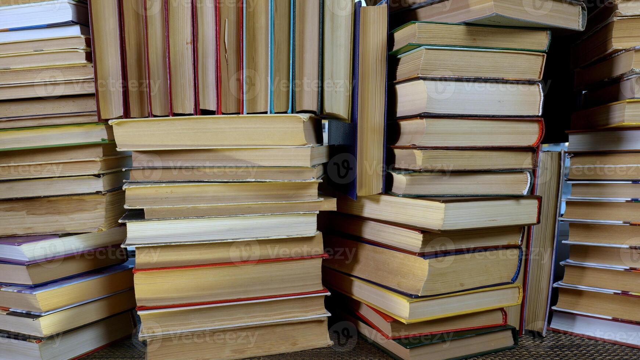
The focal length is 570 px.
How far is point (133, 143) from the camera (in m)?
0.56
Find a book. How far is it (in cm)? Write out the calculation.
Position in the image: (218, 132)
Endpoints: (116, 133), (319, 130)
Apparent span = √((319 - 116)² + (133 - 130)²) = 203 px
True span ≈ 20.0 cm
Distance = focal length × true span / apparent span = 570 × 20.0 / 203 = 56.2 cm
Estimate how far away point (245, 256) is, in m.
0.58
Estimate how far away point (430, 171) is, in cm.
57.0
